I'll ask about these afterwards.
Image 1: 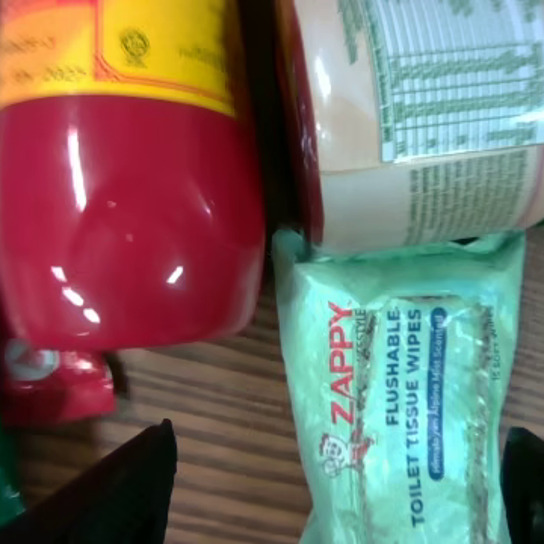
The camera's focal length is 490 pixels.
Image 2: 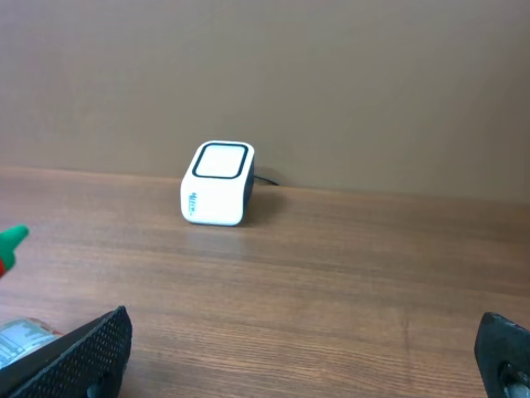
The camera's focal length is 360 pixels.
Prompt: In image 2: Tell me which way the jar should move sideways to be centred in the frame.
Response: Right.

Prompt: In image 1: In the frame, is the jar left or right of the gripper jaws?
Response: Right.

